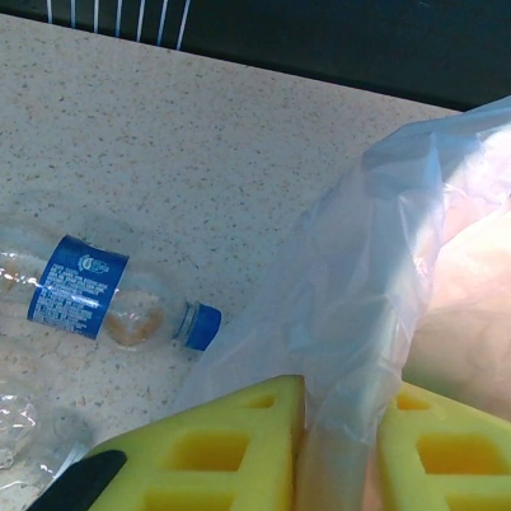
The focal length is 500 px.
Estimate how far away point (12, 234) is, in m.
0.297
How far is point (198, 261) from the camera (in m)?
0.389
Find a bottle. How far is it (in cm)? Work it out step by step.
Pixel: (24, 270)
Opposite edges: (74, 332), (99, 249)
Span in pixels = √((99 - 74)² + (332 - 249)²) = 87 px
Actual span ≈ 5.2 cm
Depth = focal length · actual span / span in pixels = 500 · 5.2 / 87 = 29.9 cm
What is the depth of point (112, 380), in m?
0.328
